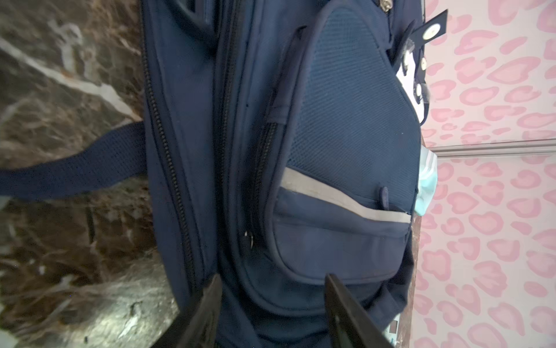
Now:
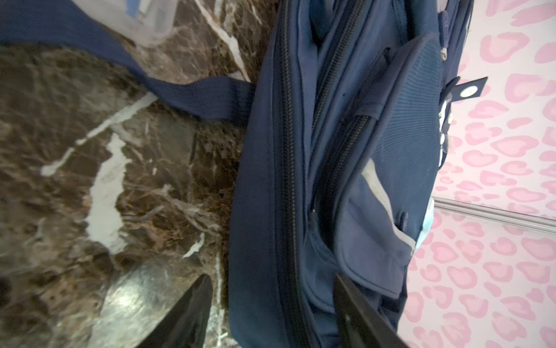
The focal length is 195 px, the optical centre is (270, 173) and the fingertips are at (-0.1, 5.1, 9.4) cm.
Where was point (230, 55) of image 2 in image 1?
[107, 105]
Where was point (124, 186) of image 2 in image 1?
[4, 302]
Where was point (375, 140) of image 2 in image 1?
[286, 147]
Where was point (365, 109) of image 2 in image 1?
[272, 115]
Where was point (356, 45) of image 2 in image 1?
[247, 45]
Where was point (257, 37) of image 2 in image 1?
[139, 71]
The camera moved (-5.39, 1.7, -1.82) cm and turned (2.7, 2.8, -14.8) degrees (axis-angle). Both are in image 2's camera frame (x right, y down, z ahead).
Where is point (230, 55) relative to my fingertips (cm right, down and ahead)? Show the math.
In image 1: (107, 105)
Lens distortion: small
With the camera's turn undone = (107, 105) rotated by (-2.7, -2.8, 14.8) degrees = (116, 71)
Parallax in x = 116 − 230 = -114 px
Pixels from centre = 116 − 270 = -154 px
Depth = (focal length × move right − pixels from centre × move ahead) / parallax = (195 × (-5.39) − (-154) × (-1.82)) / (-114) = (-1051.05 − 280.28) / (-114) = -1331.33 / (-114) = 11.7 cm
Right of the camera ≈ -2.4 cm
Down from the camera ≈ -6.7 cm
From the fingertips = (right, down, depth) − fingertips = (-2.4, -6.7, 11.7) − (-0.1, 5.1, 9.4) = (-2.3, -11.8, 2.3) cm
Would the fingertips close on that exact spot? no
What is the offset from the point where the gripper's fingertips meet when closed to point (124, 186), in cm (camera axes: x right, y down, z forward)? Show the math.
In image 1: (4, 302)
Lens distortion: small
With the camera's turn undone = (4, 302) rotated by (-2.7, -2.8, 14.8) degrees = (-62, 244)
Parallax in x = -62 − 124 = -186 px
Pixels from centre = -62 − 270 = -332 px
Depth = (focal length × move right − pixels from centre × move ahead) / parallax = (195 × (-5.39) − (-332) × (-1.82)) / (-186) = (-1051.05 − 604.24) / (-186) = -1655.29 / (-186) = 8.9 cm
Right of the camera = (x − centre x) × depth / focal length = (124 − 270) × 8.9 / 195 = -6.7 cm
Down from the camera = (y − centre y) × depth / focal length = (186 − 173) × 8.9 / 195 = 0.6 cm
From the fingertips = (right, down, depth) − fingertips = (-6.7, 0.6, 8.9) − (-0.1, 5.1, 9.4) = (-6.6, -4.5, -0.5) cm
Would the fingertips close on that exact spot? no
